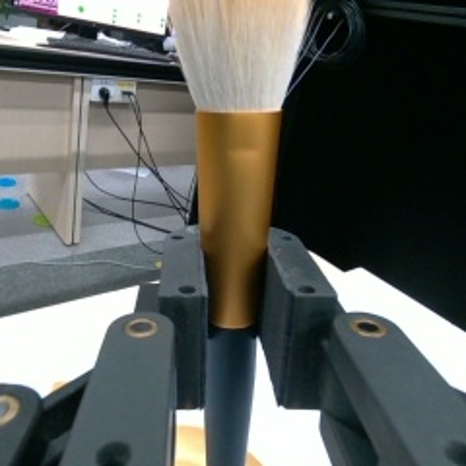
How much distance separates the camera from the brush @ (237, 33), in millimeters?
77 millimeters

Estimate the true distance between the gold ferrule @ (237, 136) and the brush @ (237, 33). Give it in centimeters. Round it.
2 centimeters

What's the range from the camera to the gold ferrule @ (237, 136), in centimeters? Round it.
9 centimeters

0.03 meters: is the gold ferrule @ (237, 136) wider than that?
no

